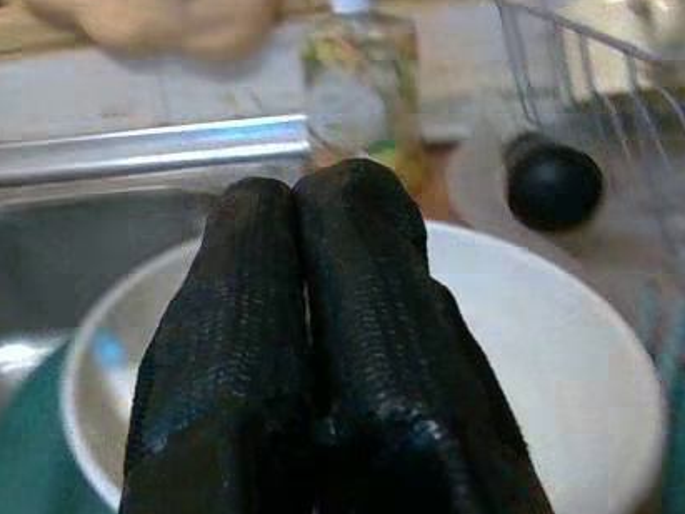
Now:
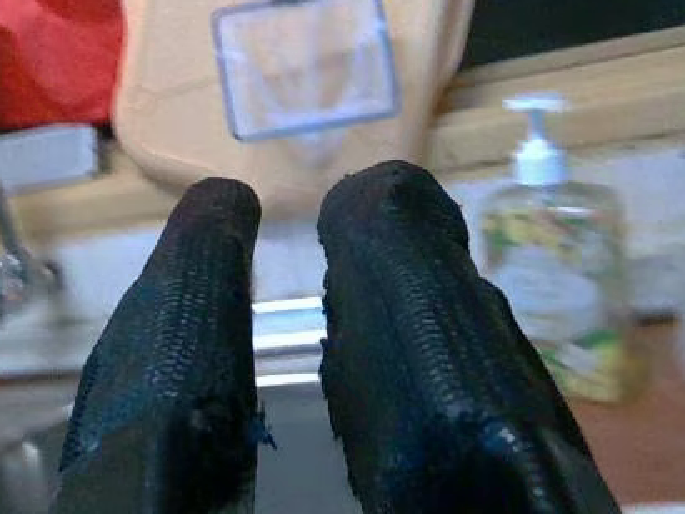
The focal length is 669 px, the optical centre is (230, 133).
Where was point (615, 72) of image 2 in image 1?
out of view
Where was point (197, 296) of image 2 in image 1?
on the gripper
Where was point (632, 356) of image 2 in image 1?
[409, 163]
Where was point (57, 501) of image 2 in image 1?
on the gripper
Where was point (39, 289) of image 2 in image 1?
out of view
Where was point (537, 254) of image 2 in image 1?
[339, 73]
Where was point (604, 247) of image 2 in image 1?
[391, 67]
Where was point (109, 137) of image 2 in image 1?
out of view
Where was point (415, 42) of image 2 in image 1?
out of view
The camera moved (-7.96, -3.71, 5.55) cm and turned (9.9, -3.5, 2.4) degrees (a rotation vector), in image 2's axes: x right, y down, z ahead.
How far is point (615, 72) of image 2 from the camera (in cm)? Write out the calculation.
Match in image 1: out of view, so can't triangulate
Depth ≈ 52.2 cm
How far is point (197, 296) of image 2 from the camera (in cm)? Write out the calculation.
Match in image 1: it moves with the camera, so can't triangulate
Depth ≈ 6.9 cm
